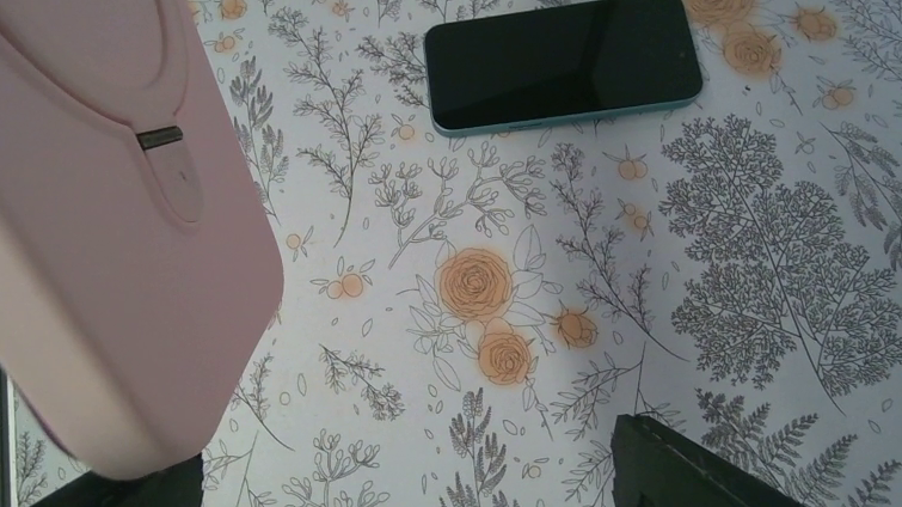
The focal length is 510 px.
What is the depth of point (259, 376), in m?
0.273
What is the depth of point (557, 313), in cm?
26.4
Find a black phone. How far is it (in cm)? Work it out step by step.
Location: (588, 60)
Opposite edges: (427, 83), (695, 45)
Size in the image = √((695 - 427)² + (83 - 45)²) = 271 px
Actual size ≈ 14.8 cm
Depth = focal length · actual size / size in the image = 510 · 14.8 / 271 = 27.9 cm
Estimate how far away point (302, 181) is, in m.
0.295
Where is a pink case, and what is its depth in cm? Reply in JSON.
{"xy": [78, 215], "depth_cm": 6.6}
